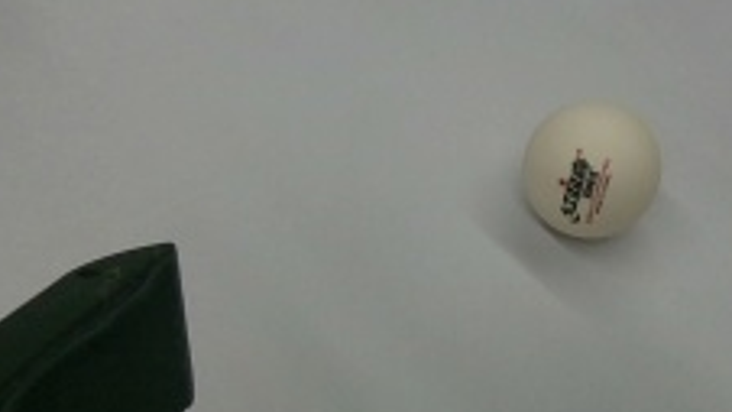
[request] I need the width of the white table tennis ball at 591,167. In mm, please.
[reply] approx. 37 millimetres
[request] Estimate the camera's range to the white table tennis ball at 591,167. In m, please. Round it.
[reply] approx. 0.19 metres
